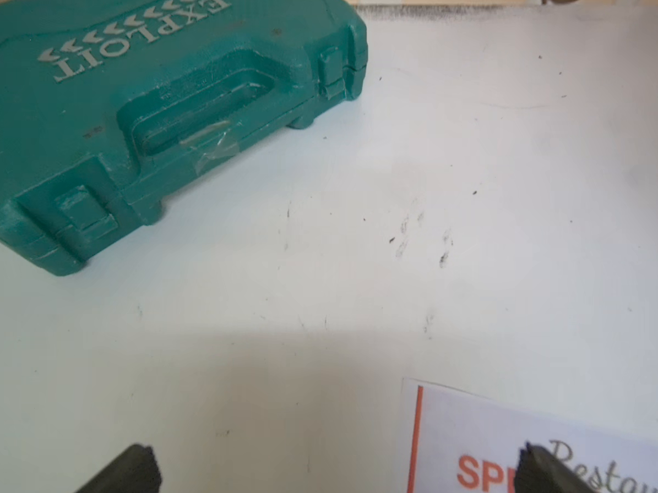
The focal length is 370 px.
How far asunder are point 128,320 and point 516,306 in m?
0.21

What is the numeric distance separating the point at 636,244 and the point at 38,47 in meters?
0.37

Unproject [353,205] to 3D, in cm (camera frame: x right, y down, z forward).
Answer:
(1.6, -2.4, 23.3)

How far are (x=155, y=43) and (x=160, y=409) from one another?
7.80 inches

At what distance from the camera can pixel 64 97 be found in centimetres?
20.5

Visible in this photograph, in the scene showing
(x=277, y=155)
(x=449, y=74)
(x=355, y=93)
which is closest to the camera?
(x=277, y=155)

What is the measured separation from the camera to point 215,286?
8.07 inches

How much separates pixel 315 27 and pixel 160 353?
20.1cm

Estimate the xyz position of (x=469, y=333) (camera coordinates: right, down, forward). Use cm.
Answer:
(7.3, 4.2, 18.7)

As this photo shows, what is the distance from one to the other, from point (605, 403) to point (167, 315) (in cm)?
22.0

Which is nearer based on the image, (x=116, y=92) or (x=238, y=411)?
(x=238, y=411)

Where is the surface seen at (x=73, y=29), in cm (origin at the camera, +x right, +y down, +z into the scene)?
(-16.0, -12.8, 24.0)

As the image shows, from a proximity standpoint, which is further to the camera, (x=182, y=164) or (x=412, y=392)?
(x=182, y=164)

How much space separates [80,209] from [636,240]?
0.31 metres

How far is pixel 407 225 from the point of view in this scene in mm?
224

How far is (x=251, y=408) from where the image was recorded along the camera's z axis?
0.559 feet

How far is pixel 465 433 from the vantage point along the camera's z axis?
0.531 ft

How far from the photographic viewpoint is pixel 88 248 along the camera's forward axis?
210 mm

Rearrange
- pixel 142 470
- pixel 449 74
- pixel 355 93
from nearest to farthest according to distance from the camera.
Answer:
pixel 142 470 < pixel 355 93 < pixel 449 74

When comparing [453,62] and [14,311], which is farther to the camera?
[453,62]

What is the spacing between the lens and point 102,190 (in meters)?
0.19

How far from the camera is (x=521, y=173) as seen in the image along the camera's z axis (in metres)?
0.24

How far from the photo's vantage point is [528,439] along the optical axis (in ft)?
0.53
